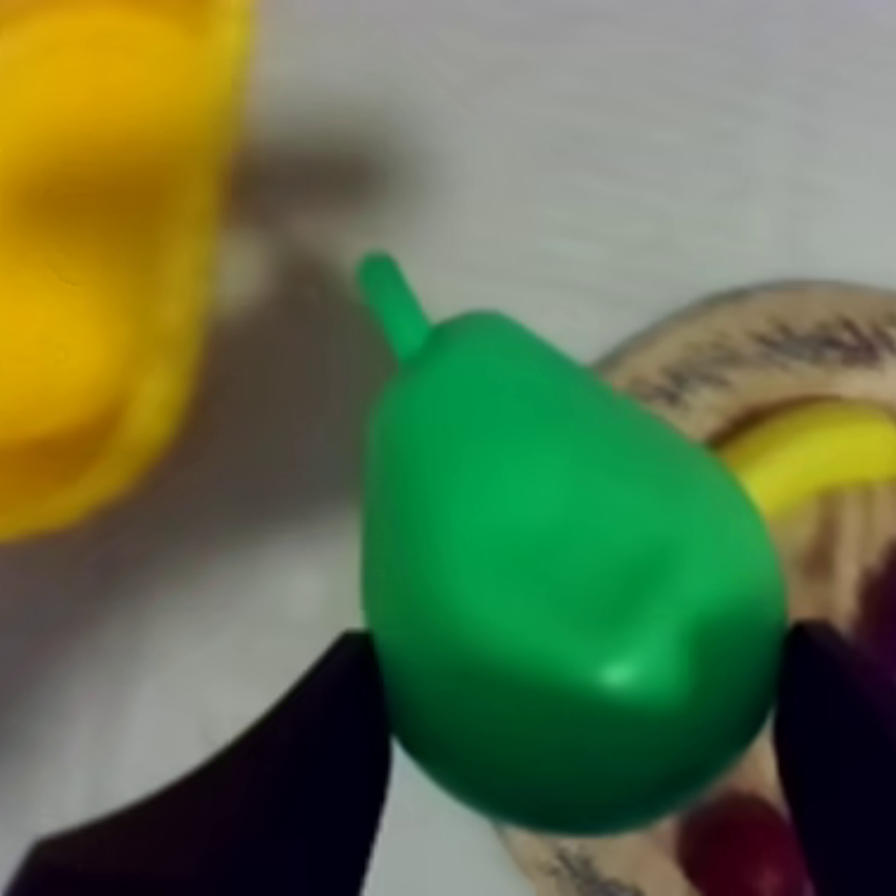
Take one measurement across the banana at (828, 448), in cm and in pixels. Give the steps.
Real size ≈ 3.7 cm
Edges: (822, 400), (834, 490)
Apparent size = sqrt((834 - 822)^2 + (490 - 400)^2) = 91 px
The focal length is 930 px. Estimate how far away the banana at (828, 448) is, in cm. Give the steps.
Distance = focal length * real size / apparent size = 930 * 3.7 / 91 = 37.8 cm
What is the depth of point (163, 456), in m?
0.353
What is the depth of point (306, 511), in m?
0.364
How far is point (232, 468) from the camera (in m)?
0.358
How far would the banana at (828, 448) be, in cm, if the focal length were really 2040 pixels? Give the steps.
Distance = focal length * real size / apparent size = 2040 * 3.7 / 91 = 82.9 cm
